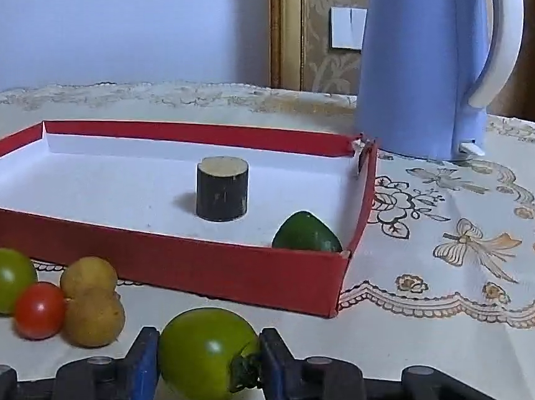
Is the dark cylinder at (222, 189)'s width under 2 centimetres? nope
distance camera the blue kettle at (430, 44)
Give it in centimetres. Close to 38 centimetres.
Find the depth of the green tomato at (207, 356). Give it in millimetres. Looks like 128 millimetres.
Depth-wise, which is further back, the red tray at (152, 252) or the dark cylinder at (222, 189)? The dark cylinder sits farther back.
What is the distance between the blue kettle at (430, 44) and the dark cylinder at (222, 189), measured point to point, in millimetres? Around 265 millimetres, point to point.
